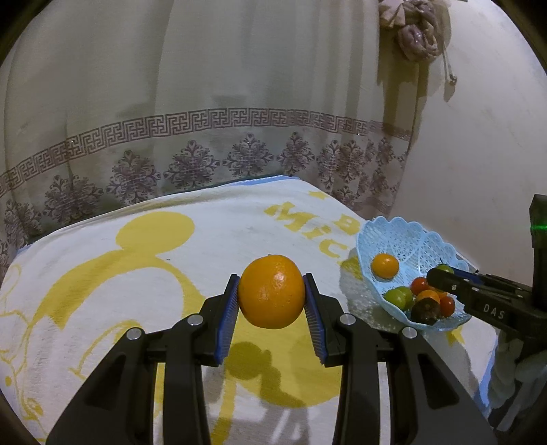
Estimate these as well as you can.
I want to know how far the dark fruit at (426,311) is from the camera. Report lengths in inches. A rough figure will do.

Looking through the camera, the dark fruit at (426,311) is about 7in away.

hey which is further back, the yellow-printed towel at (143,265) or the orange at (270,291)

Of the yellow-printed towel at (143,265) and the orange at (270,291), the camera is farther from the yellow-printed towel.

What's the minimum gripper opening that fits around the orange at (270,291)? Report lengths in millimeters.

The width of the orange at (270,291) is 35mm.

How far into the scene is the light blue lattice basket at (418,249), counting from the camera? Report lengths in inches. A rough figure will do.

The estimated depth of the light blue lattice basket at (418,249) from the camera is 12in.

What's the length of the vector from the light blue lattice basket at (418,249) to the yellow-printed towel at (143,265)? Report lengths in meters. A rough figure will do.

The light blue lattice basket at (418,249) and the yellow-printed towel at (143,265) are 0.46m apart.

